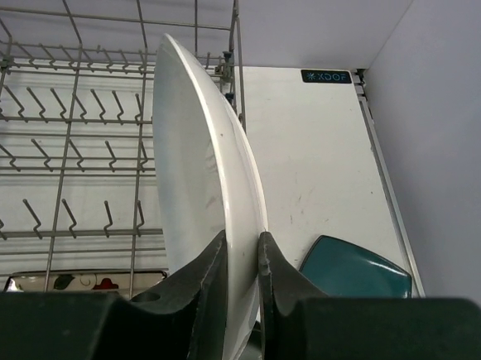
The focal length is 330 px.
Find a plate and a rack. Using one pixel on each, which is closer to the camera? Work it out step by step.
Plate: pixel (185, 95), depth ~ 20.1 cm
Rack: pixel (73, 136), depth ~ 52.9 cm
Depths: 20.1 < 52.9
Answer: plate
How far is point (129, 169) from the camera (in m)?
0.517
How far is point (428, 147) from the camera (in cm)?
55.9
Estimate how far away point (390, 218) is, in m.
0.588
